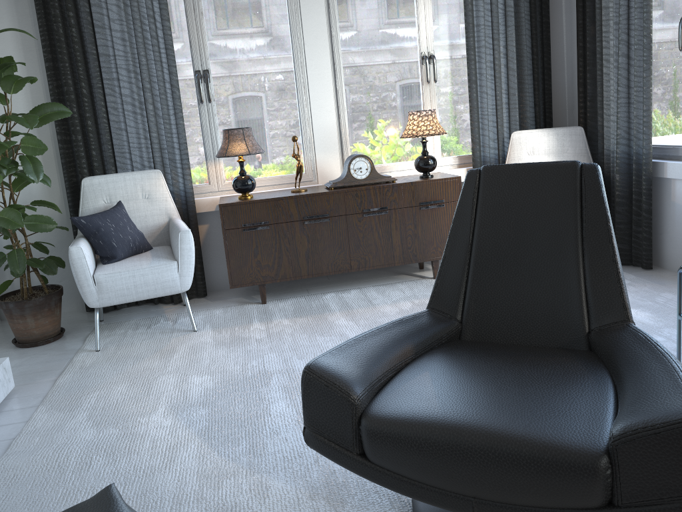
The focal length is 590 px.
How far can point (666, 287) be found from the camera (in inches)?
119

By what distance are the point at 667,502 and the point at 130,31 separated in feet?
10.8

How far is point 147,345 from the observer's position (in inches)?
114

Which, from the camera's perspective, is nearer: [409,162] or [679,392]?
[679,392]

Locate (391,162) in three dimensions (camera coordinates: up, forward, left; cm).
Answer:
(46, 388, -33)

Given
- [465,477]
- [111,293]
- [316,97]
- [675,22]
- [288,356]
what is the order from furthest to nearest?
[316,97] → [675,22] → [111,293] → [288,356] → [465,477]

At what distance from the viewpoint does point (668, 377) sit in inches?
45.9

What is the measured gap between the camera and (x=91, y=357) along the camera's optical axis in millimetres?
2818

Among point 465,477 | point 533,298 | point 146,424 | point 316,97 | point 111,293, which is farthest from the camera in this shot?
point 316,97

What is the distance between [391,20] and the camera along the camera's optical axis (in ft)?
12.2

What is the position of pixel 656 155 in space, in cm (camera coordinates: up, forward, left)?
(43, 335, -179)

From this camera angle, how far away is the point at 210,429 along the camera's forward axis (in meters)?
2.01

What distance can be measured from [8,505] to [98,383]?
0.83 metres

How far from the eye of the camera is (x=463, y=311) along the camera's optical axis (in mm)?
1700

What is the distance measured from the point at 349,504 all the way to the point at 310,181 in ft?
8.15

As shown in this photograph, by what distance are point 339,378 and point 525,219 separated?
0.72 m

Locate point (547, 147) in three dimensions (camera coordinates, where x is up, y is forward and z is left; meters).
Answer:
(0.53, 3.67, -1.28)

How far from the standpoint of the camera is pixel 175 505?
161 cm

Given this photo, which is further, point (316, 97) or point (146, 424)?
point (316, 97)

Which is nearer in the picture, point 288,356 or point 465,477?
point 465,477

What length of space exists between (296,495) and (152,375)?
114 cm

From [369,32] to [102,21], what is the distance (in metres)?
1.57

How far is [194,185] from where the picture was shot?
12.0ft
